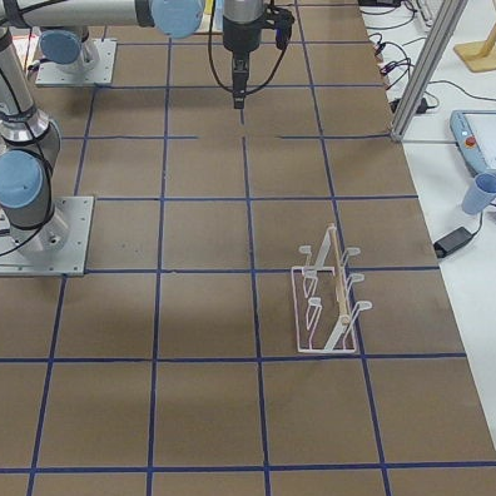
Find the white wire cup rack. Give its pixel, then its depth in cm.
(326, 315), 111.5 cm
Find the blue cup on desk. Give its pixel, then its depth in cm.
(484, 187), 130.1 cm
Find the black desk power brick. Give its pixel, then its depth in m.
(456, 238), 1.292 m
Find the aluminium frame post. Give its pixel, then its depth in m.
(446, 24), 1.101 m
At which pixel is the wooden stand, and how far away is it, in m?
(477, 56), 1.711 m
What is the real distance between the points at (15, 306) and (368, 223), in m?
0.939
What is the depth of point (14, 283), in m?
1.161
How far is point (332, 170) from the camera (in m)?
1.342
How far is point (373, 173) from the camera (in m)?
1.341
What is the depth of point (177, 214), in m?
1.270
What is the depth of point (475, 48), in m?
1.745
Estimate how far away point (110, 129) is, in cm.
143.8
